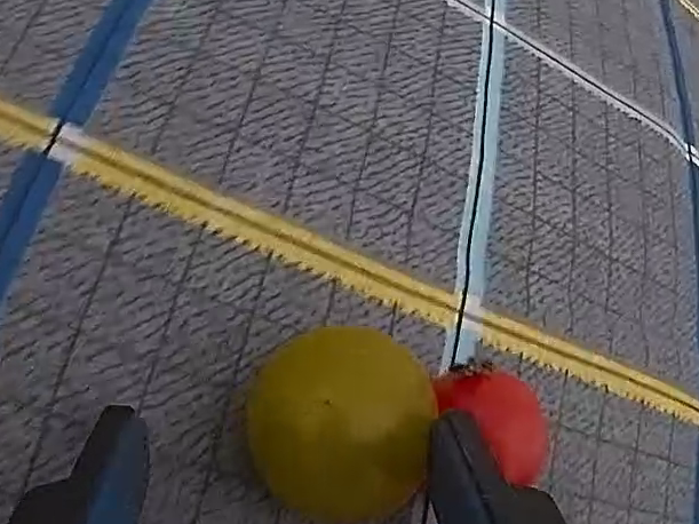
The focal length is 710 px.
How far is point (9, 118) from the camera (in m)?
0.142
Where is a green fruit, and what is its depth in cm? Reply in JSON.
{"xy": [341, 403], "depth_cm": 11.4}
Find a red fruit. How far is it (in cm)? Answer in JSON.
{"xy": [513, 423], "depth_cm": 13.3}
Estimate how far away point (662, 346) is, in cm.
19.9
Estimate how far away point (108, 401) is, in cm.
12.9
